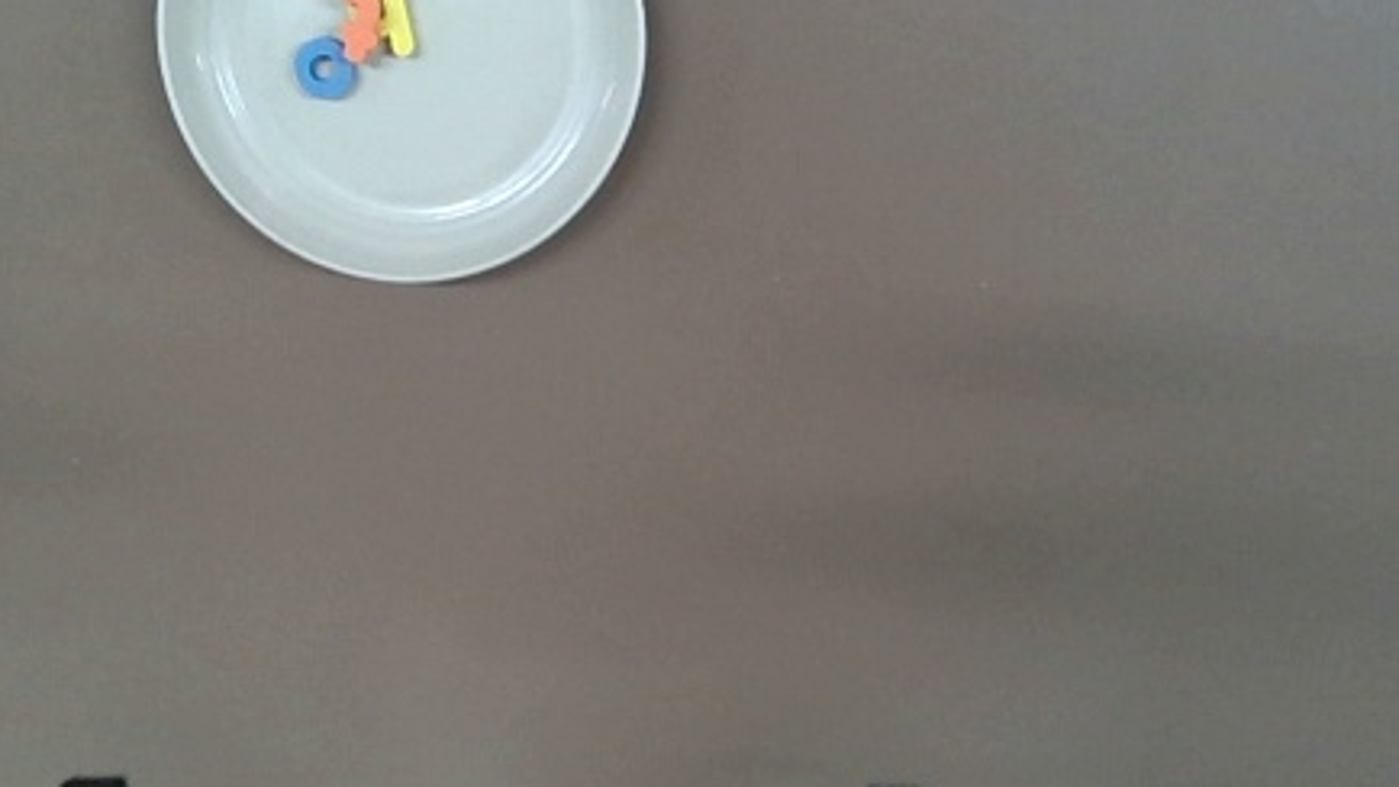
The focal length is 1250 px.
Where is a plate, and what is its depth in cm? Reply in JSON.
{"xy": [465, 146], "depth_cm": 53.9}
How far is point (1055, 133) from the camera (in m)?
0.54
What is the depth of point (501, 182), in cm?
54.2
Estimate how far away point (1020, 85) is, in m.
0.54
